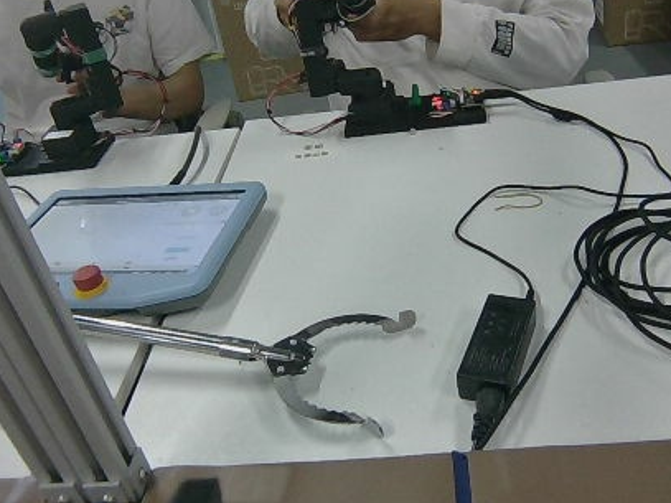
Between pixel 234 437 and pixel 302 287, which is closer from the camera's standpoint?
pixel 234 437

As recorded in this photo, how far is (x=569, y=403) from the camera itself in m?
0.615

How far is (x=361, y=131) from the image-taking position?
1.035m

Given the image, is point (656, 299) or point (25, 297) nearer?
point (25, 297)

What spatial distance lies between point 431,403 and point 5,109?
113.0 centimetres

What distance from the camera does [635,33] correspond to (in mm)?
2677

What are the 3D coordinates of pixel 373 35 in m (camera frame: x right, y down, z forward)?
(0.056, -0.322, 1.119)

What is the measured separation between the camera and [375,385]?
670 mm

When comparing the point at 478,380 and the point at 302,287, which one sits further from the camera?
the point at 302,287

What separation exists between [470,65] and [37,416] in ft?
3.015

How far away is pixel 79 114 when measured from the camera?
3.629ft

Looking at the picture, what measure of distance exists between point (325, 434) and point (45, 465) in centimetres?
21.9

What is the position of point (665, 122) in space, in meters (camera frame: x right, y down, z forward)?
(0.414, -0.161, 0.922)

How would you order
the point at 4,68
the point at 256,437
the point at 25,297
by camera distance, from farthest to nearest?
the point at 4,68 > the point at 256,437 > the point at 25,297

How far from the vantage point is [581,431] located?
0.591 metres

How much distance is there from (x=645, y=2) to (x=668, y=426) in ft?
7.932

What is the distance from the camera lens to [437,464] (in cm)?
50.4

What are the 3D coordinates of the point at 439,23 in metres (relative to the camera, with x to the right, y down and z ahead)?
(0.161, -0.355, 1.164)

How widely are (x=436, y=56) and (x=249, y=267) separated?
0.550 metres

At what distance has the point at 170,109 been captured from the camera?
4.213 ft

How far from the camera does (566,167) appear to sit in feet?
2.898

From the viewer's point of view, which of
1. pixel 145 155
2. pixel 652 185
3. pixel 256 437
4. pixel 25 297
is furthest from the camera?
pixel 145 155

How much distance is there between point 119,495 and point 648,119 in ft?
2.480
